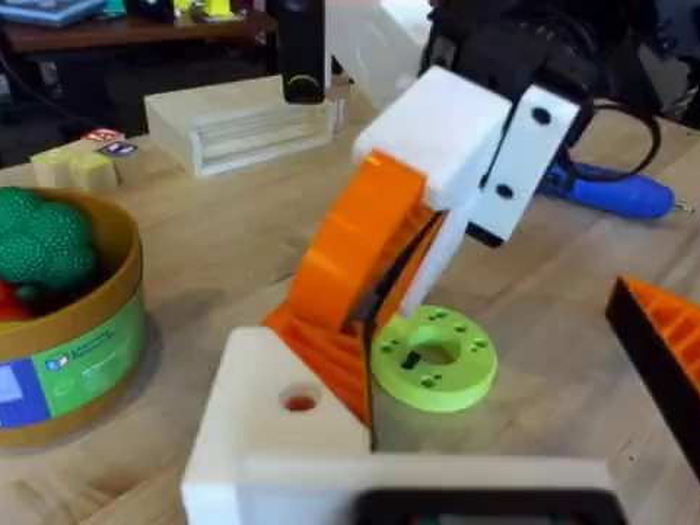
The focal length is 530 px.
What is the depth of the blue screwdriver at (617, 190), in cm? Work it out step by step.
Physical size ≈ 3.8 cm
Endpoints: (613, 212), (621, 178)
Size in the image = √((621 - 613)² + (212 - 178)²) = 35 px
Distance = focal length × physical size / size in the image = 530 × 3.8 / 35 = 57.5 cm
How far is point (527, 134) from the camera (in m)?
0.193
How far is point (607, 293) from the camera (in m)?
0.485
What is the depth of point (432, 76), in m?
0.185
